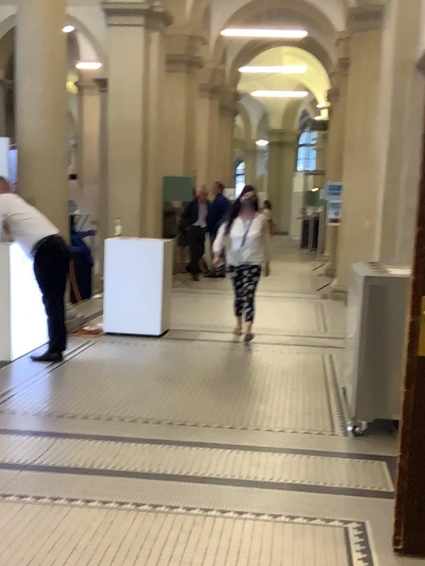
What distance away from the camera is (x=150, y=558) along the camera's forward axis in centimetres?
324

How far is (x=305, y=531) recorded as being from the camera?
11.8ft

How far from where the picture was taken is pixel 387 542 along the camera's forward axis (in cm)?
344

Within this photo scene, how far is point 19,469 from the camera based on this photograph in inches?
169

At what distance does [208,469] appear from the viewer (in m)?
4.38

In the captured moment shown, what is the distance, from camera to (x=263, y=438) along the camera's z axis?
15.8ft
